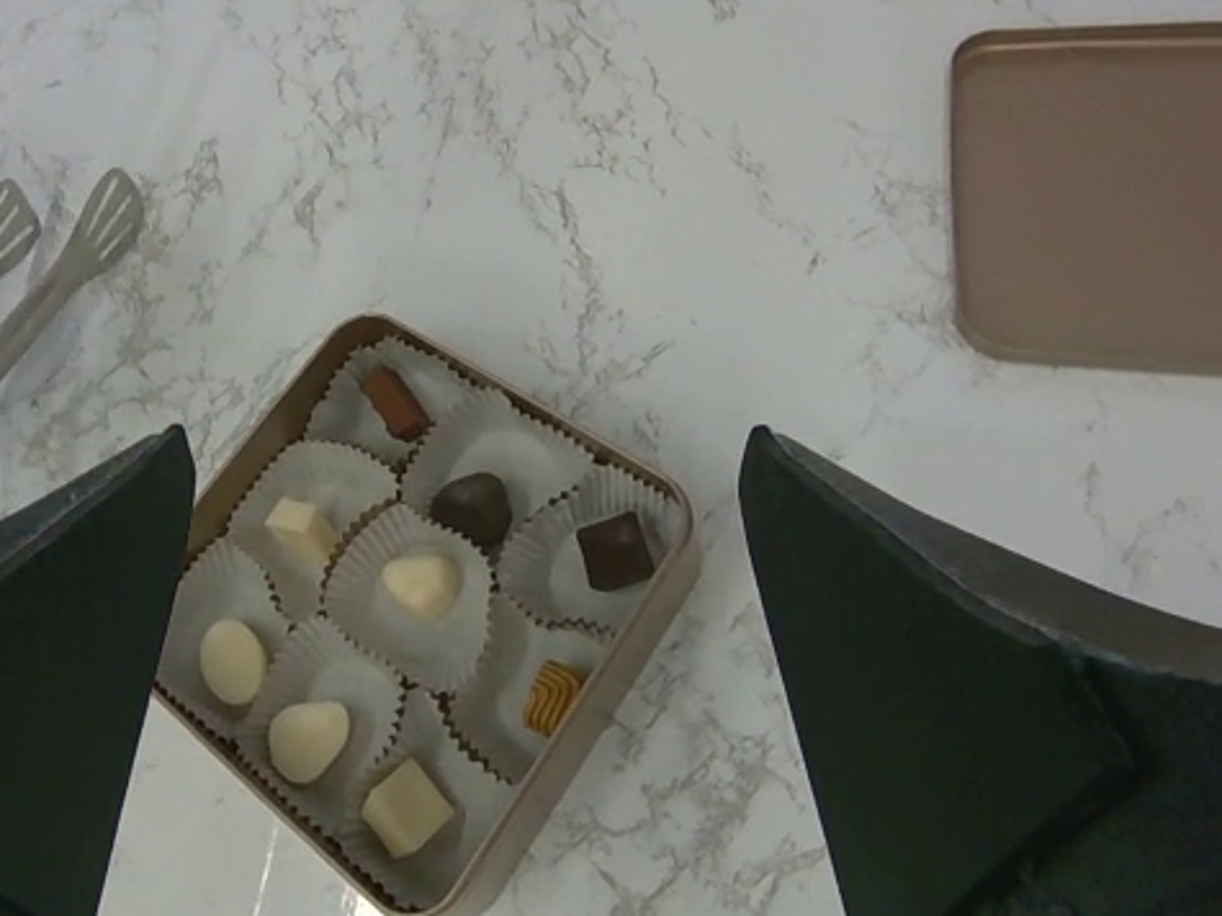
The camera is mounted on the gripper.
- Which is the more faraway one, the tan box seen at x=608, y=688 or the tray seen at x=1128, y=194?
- The tray sits farther back.
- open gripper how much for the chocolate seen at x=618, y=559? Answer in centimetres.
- 2.7 centimetres
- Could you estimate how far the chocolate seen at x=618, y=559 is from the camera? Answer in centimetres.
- It's 41.2 centimetres away.
